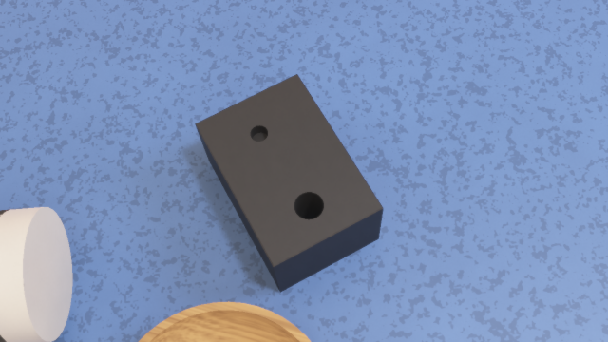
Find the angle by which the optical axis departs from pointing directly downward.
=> 25 degrees
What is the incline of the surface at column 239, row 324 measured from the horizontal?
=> 53 degrees
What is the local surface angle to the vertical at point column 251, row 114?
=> 90 degrees
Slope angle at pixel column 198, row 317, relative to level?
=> 71 degrees
